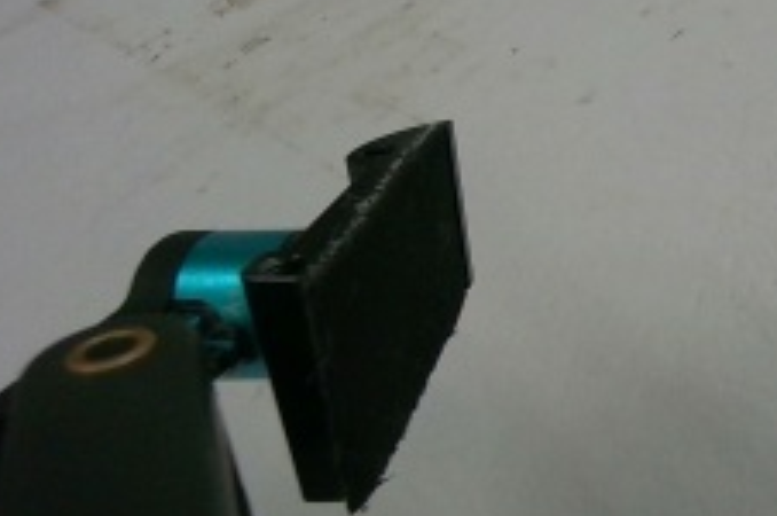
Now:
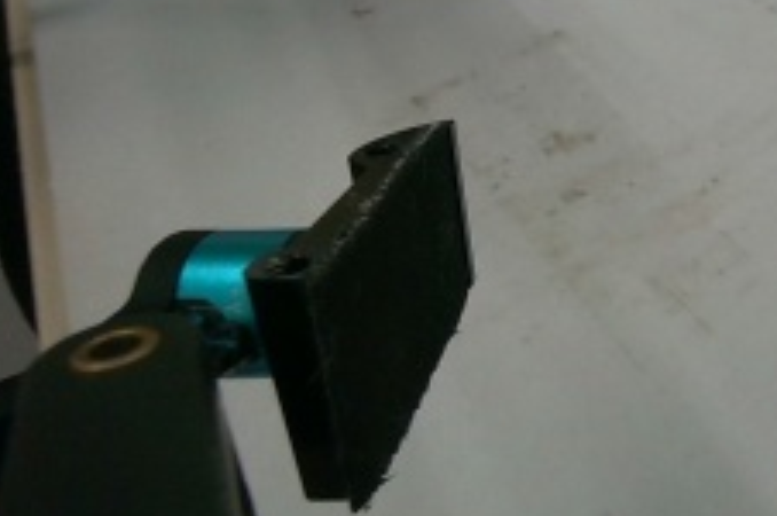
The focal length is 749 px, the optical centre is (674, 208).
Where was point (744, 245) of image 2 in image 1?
[460, 40]
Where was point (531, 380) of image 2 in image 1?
[209, 226]
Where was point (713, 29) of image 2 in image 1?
out of view
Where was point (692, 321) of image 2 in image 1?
[406, 120]
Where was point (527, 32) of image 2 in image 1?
out of view
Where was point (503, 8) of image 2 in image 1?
out of view
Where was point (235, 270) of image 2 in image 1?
on the gripper
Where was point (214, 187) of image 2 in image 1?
out of view
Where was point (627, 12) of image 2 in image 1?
out of view
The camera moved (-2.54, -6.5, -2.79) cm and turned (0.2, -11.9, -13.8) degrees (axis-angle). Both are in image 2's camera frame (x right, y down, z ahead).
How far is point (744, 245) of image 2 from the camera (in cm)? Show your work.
Same point in image 1: (460, 40)
Lens distortion: small
Corrected for the turn = (460, 40) rotated by (-0.2, 11.9, 13.8) degrees = (664, 21)
Parallax in y = 21 − 245 = -224 px
Pixels from centre = 21 − 208 = -187 px
Depth = (focal length × move down − pixels from centre × move ahead) / parallax = (749 × (-6.5) − (-187) × (-2.79)) / (-224) = (-4868.5 − 521.73) / (-224) = -5390.23 / (-224) = 24.1 cm
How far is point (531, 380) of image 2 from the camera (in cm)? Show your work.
Same point in image 1: (209, 226)
Lens distortion: small
Corrected for the turn = (209, 226) rotated by (-0.2, 11.9, 13.8) degrees = (409, 144)
Parallax in y = 144 − 380 = -236 px
Pixels from centre = 144 − 208 = -64 px
Depth = (focal length × move down − pixels from centre × move ahead) / parallax = (749 × (-6.5) − (-64) × (-2.79)) / (-236) = (-4868.5 − 178.56) / (-236) = -5047.06 / (-236) = 21.4 cm
